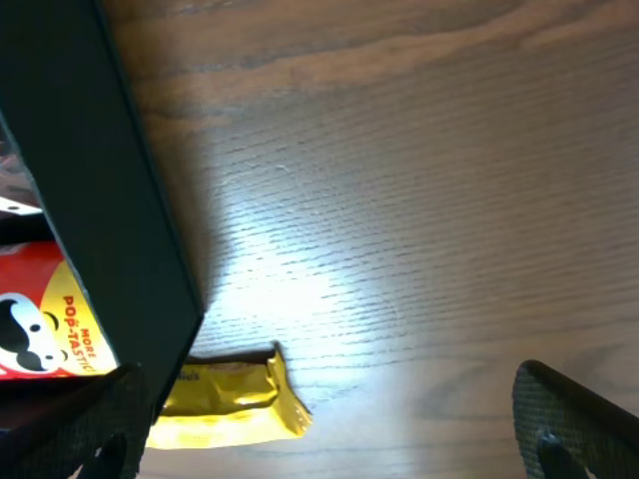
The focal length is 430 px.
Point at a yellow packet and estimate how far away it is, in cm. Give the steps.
Position in the image: (232, 406)
Edges: (220, 364), (230, 444)
Size in the image = √((230 − 220)² + (444 − 364)²) = 81 px
Physical size ≈ 4.8 cm
Distance from the camera = focal length × physical size ÷ size in the image = 430 × 4.8 ÷ 81 = 25.5 cm
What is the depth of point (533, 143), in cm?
20.8
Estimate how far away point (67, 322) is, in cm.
17.9
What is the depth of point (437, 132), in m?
0.207
